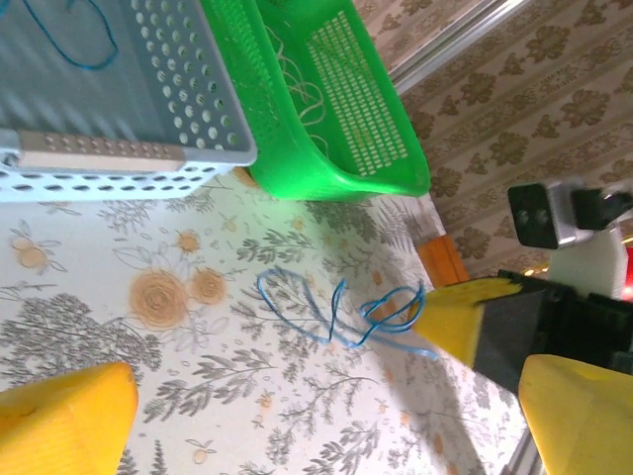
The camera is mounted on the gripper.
1. Tell me the distance from the viewpoint to point (43,36). Answer in inches.
roughly 10.8 inches
2. In terms of depth, which comes first from the camera: point (39,430) or point (135,167)?
point (39,430)
3. Tell me which of point (345,179) and point (374,249) sits nearer to the lens.
point (345,179)
4. I'm trying to figure out if point (524,197) or point (391,155) is closer to the camera. Which?
point (524,197)
5. What distance is there between point (391,155) and point (43,36) (inches)?
roughly 15.1 inches
